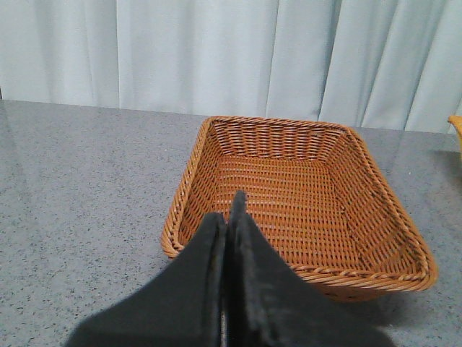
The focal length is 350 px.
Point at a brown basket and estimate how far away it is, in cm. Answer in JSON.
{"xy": [323, 204], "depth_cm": 47.4}
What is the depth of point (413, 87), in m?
0.750
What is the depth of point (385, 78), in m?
0.728
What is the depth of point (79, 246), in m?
0.391
